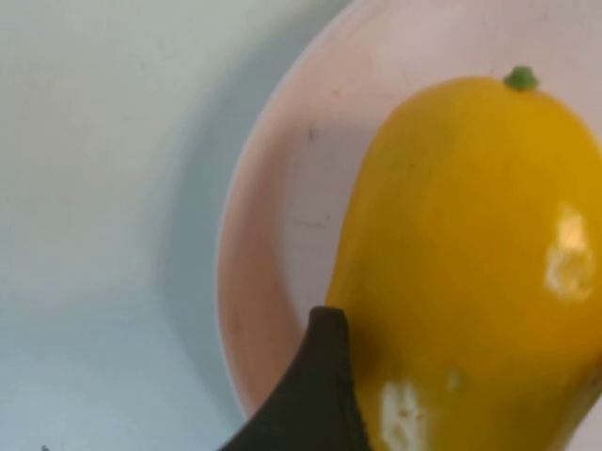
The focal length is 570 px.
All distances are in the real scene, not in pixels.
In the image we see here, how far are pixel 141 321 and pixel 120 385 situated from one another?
0.025m

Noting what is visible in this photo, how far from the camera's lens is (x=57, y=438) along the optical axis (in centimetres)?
20.0

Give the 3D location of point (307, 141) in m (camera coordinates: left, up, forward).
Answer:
(-0.003, 0.027, 0.158)

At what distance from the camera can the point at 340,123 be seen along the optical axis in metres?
0.157

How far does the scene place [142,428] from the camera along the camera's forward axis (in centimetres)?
19.5

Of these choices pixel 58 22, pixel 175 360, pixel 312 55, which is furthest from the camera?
pixel 175 360

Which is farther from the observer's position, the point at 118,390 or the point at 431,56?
the point at 118,390

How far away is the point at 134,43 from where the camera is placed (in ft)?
0.543

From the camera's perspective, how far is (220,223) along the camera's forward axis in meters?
0.158

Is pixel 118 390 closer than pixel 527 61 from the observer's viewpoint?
No

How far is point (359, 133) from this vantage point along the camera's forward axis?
0.158 meters

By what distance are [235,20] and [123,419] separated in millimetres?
134

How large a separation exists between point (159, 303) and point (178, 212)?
31 mm

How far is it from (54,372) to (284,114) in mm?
119

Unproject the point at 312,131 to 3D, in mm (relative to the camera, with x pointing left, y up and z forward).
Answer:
(-4, 29, 157)

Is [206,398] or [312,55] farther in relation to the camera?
[206,398]

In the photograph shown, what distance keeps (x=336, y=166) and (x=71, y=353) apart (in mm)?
109

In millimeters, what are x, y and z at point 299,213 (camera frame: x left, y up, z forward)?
(-1, 7, 165)

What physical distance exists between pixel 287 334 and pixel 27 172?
9.5 cm

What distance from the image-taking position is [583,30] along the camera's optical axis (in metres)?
0.143

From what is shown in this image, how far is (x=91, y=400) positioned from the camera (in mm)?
195

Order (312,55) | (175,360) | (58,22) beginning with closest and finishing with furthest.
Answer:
(312,55), (58,22), (175,360)

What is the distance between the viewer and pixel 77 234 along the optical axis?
0.596ft
